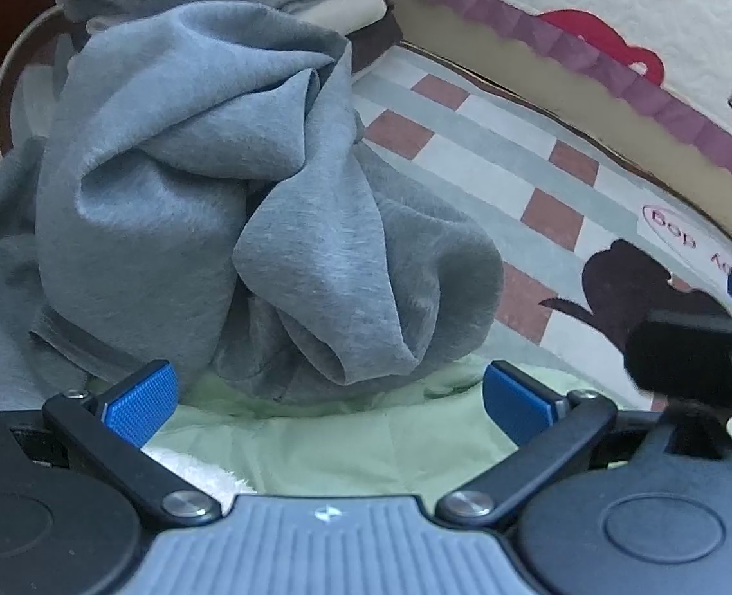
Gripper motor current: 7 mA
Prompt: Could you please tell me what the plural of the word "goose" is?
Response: The plural of "goose" is "geese".

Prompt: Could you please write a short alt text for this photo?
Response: A two-fingered gripper faces a crumpled grey garment lying on patterned and pale green fabric.

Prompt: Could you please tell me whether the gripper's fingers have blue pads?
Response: Yes, both of the gripper's fingers have blue pads.

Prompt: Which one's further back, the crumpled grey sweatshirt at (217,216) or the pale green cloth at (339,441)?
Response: The pale green cloth.

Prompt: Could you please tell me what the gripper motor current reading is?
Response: The gripper motor current reads 7 mA.

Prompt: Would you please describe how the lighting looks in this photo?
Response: The lighting is soft and fairly even, with a slightly cool tone and no harsh shadows.

